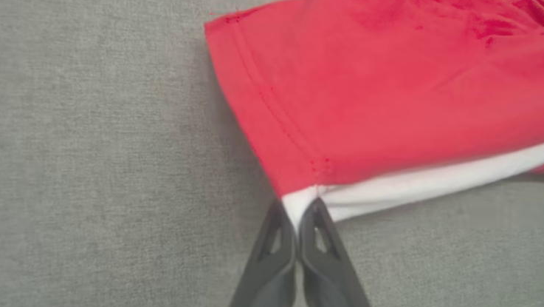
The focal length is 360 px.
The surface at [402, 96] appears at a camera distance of 18.7 centimeters.
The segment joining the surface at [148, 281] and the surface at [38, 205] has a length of 5.4 centimeters.
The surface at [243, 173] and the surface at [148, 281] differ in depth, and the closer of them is the surface at [148, 281].
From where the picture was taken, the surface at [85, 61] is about 18.1 centimeters away.
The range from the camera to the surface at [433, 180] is 17.6 centimeters.
